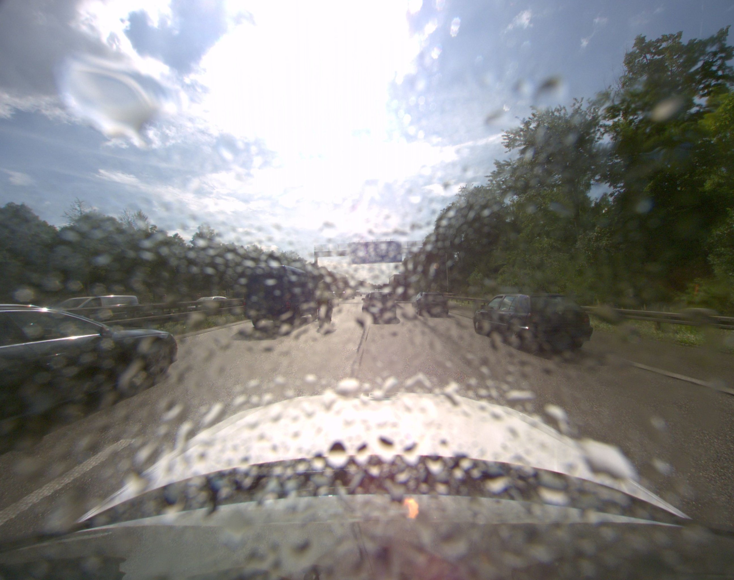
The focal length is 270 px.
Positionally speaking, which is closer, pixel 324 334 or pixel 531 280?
pixel 324 334

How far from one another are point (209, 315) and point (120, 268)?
7340 cm

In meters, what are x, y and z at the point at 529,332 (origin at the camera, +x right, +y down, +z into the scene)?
(3.58, 0.99, 6.23)

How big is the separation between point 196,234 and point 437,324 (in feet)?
267

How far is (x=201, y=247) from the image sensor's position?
7334 centimetres

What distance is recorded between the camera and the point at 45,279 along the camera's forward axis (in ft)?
191

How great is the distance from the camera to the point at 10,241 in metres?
50.5

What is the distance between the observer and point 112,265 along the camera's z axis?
60.4 metres

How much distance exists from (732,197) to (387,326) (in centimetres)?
1759

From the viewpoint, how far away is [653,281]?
13.2 meters

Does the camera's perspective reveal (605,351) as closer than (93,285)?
Yes

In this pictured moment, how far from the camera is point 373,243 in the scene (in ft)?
137

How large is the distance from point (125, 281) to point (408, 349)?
82229 millimetres

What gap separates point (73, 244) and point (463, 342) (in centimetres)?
6328

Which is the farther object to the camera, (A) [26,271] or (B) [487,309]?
(A) [26,271]

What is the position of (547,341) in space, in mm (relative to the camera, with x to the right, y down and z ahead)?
(4152, 1231, 6509)

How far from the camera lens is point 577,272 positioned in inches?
735

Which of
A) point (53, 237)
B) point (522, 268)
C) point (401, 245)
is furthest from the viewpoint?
point (53, 237)

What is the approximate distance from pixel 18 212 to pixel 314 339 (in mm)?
70580

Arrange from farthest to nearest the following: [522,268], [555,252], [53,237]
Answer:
[53,237] → [522,268] → [555,252]

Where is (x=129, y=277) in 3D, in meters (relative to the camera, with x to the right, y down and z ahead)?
(-57.93, -2.53, 65.50)

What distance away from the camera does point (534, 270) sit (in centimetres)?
2319

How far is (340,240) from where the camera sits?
4138 cm
